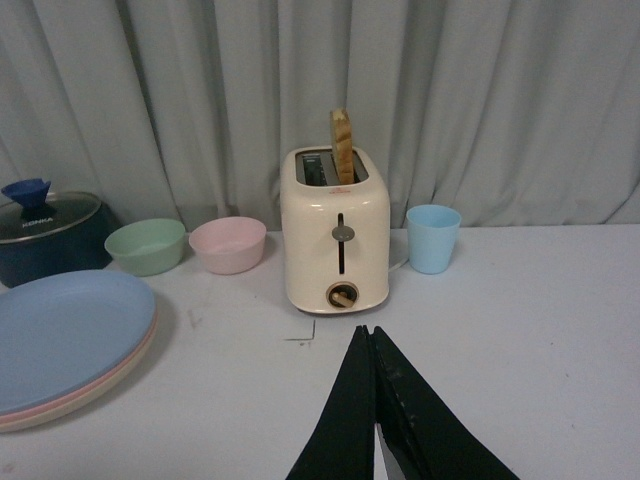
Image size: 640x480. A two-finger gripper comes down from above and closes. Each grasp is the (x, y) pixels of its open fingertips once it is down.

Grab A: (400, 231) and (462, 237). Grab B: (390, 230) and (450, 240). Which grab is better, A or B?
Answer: A

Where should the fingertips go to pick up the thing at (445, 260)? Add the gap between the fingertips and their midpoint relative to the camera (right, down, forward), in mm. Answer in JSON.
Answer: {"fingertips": [[399, 229], [463, 237]], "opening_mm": 90, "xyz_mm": [159, -17, 574]}

